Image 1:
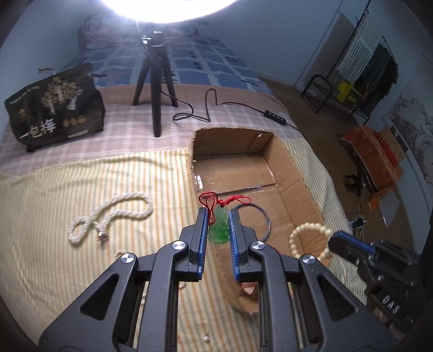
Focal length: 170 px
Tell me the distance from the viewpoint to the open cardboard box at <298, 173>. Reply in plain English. Seen from the camera, the open cardboard box at <298, 173> lies at a depth of 266mm.
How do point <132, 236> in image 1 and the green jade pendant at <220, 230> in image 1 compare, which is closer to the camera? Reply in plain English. For point <132, 236> in image 1 versus the green jade pendant at <220, 230> in image 1, closer to the camera is the green jade pendant at <220, 230> in image 1.
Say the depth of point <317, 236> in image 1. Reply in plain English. The distance from the camera to point <317, 236> in image 1 is 223mm.
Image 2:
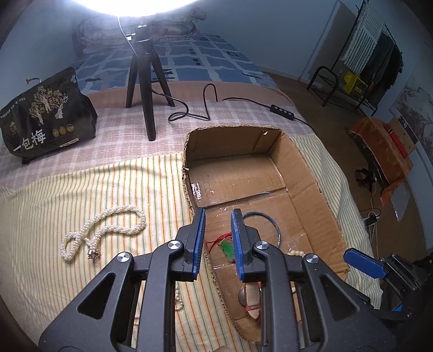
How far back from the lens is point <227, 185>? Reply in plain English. Point <227, 185> appears at a camera distance of 246mm.
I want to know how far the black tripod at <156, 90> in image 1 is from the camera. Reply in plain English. Looking through the camera, the black tripod at <156, 90> in image 1 is about 267mm away.
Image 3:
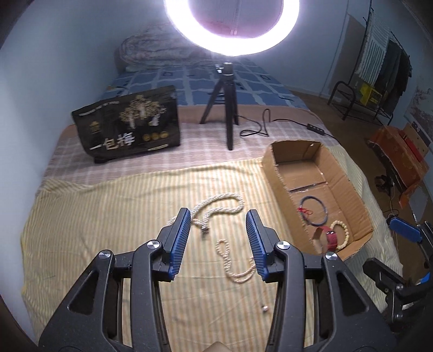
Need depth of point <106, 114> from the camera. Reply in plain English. The camera sees point <106, 114> at a depth of 273mm.
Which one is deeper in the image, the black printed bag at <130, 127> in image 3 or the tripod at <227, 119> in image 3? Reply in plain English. Depth comparison of the tripod at <227, 119> in image 3 and the black printed bag at <130, 127> in image 3: the farther is the tripod.
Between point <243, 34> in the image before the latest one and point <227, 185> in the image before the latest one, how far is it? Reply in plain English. Taking depth into account, point <227, 185> in the image before the latest one and point <243, 34> in the image before the latest one are 1621mm apart.
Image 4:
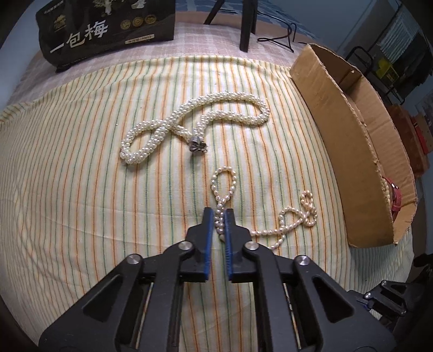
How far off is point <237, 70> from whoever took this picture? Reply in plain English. The z-distance from the camera to point <237, 70> is 183mm.
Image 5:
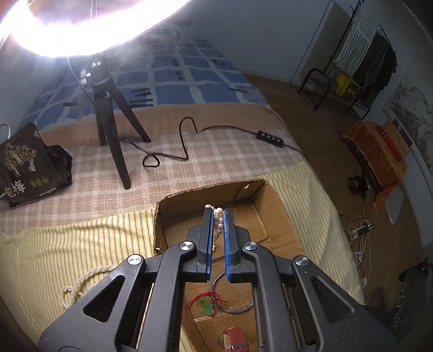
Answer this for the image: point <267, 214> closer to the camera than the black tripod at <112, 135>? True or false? false
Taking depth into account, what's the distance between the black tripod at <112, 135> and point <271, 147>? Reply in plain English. Going straight from the black tripod at <112, 135> to point <271, 147> covers 340mm.
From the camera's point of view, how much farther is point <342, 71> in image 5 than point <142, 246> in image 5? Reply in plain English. Point <342, 71> in image 5 sits deeper in the scene than point <142, 246> in image 5, by 1039mm.
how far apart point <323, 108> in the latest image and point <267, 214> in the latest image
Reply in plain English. In the real scene, point <323, 108> in the latest image and point <267, 214> in the latest image are separated by 1929mm, point to point.
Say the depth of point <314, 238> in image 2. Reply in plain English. From the lens, point <314, 238> in image 2 is about 211mm away.
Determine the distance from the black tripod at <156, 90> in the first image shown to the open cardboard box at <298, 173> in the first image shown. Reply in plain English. The black tripod at <156, 90> in the first image shown and the open cardboard box at <298, 173> in the first image shown are 296mm apart.
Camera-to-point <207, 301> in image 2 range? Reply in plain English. Point <207, 301> in image 2 has a depth from the camera of 156mm.
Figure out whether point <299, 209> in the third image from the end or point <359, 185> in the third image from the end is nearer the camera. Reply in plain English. Looking at point <359, 185> in the third image from the end and point <299, 209> in the third image from the end, the camera sits closer to point <299, 209> in the third image from the end.
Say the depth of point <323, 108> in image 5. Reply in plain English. Point <323, 108> in image 5 lies at roughly 1561mm from the camera.
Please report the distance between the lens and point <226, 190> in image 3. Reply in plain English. From where the picture was taken, point <226, 190> in image 3 is about 319mm away.
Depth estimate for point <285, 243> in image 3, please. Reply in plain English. Seen from the camera, point <285, 243> in image 3 lies at a depth of 78mm.
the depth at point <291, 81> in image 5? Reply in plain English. As far as I can tell, point <291, 81> in image 5 is 1717mm from the camera.
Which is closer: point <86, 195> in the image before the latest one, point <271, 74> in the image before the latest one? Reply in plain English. Between point <86, 195> in the image before the latest one and point <271, 74> in the image before the latest one, the one more in the foreground is point <86, 195> in the image before the latest one.
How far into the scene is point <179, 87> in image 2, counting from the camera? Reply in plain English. From where the picture was taken, point <179, 87> in image 2 is about 393mm away.
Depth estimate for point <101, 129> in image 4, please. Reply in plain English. Point <101, 129> in image 4 is at a depth of 129mm.
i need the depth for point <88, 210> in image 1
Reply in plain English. In camera coordinates, point <88, 210> in image 1 has a depth of 192mm.
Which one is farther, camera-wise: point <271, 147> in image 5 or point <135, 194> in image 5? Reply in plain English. Seen from the camera, of point <271, 147> in image 5 and point <135, 194> in image 5 the further one is point <271, 147> in image 5.
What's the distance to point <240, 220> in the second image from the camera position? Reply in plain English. The camera is separated from point <240, 220> in the second image by 102mm.
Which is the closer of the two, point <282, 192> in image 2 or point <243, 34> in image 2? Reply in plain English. When point <282, 192> in image 2 and point <243, 34> in image 2 are compared by distance to the camera, the closer is point <282, 192> in image 2.
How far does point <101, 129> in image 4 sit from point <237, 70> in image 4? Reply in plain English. Going straight from point <237, 70> in image 4 to point <101, 129> in image 4 covers 171mm.
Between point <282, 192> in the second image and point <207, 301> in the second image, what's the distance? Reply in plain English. Straight-line distance, point <282, 192> in the second image to point <207, 301> in the second image: 203mm.
